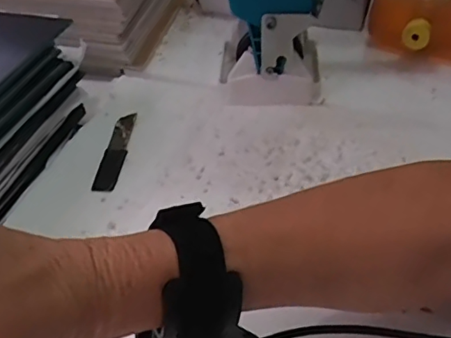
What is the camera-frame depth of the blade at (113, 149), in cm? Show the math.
Edges: (130, 114), (101, 192)
Real size across the line of sight ≈ 7.8 cm
Size in pixels = sqrt((130 - 101)^2 + (192 - 114)^2) = 83 px
Focal length ≈ 530 px
Depth = focal length * real size / size in pixels = 530 * 7.8 / 83 = 49.8 cm
